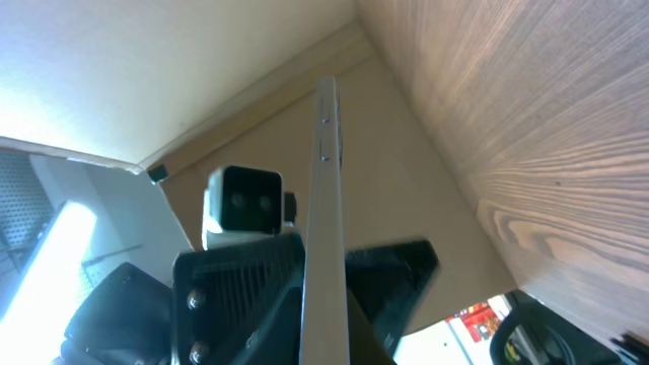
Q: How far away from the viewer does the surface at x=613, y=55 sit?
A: 20.2 cm.
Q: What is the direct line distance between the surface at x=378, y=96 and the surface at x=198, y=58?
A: 42.8 cm.
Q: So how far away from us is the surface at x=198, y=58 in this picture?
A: 70.4 cm.
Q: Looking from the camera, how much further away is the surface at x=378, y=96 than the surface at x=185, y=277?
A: 68.3 cm.
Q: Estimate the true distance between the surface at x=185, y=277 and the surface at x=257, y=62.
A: 76.6 cm.
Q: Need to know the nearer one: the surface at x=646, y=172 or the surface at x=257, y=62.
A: The surface at x=646, y=172.
